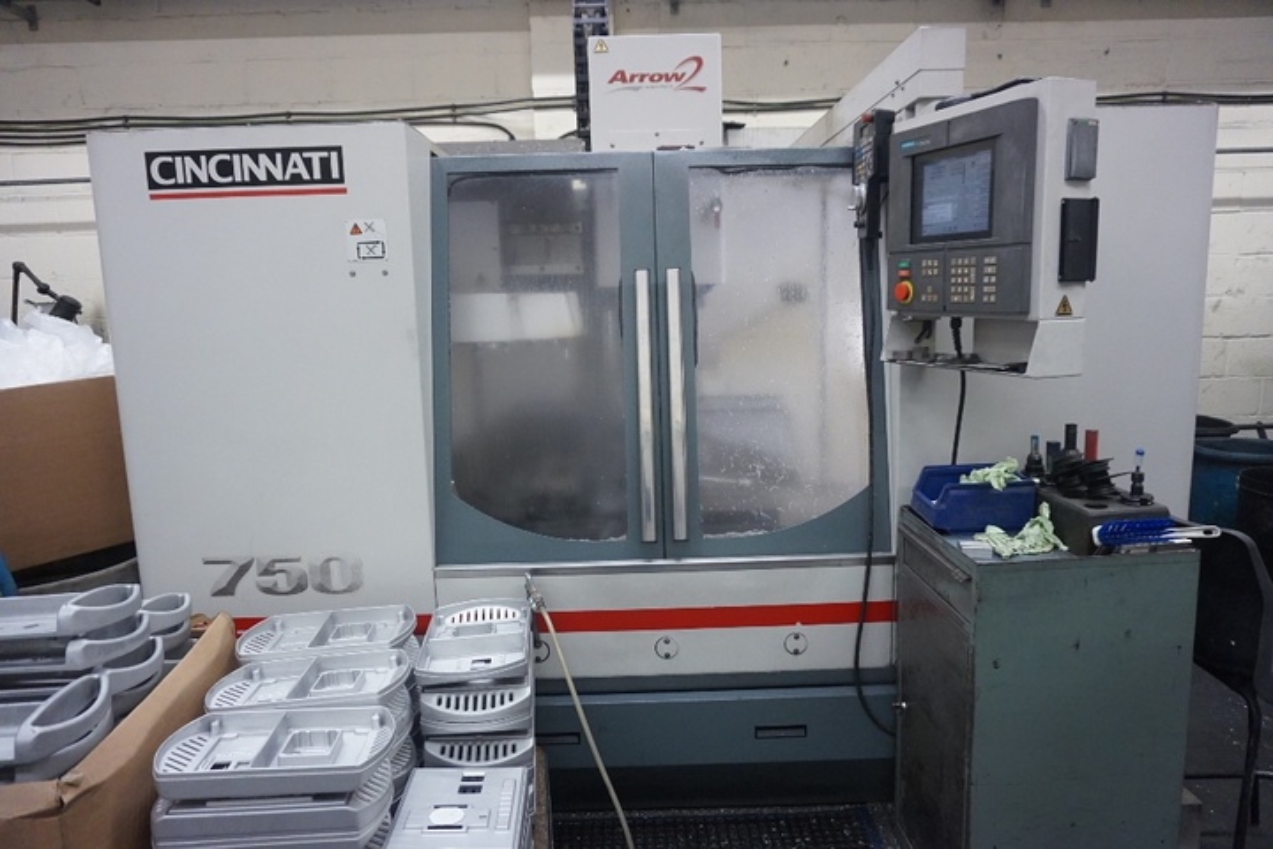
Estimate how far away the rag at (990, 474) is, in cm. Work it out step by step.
Opposite edges: (960, 483), (1018, 462)
Real size ≈ 15.7 cm
Apparent size = √((1018 − 960)² + (483 − 462)²) = 62 px
Focal length ≈ 850 px
Depth = focal length × real size / apparent size = 850 × 15.7 / 62 = 215.2 cm
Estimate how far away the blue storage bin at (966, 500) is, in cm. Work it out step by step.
Opposite edges: (910, 501), (1037, 499)
Real size ≈ 33.2 cm
Apparent size = √((1037 − 910)² + (501 − 499)²) = 127 px
Depth = focal length × real size / apparent size = 850 × 33.2 / 127 = 222.2 cm
